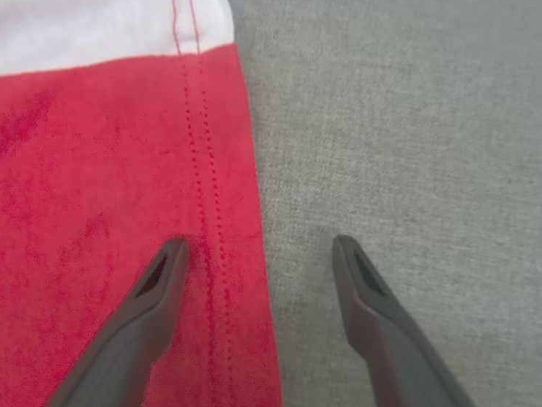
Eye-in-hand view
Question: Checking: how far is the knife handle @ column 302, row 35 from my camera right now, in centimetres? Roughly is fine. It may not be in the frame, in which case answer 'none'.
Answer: none

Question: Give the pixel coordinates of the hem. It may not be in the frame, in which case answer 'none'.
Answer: column 218, row 165

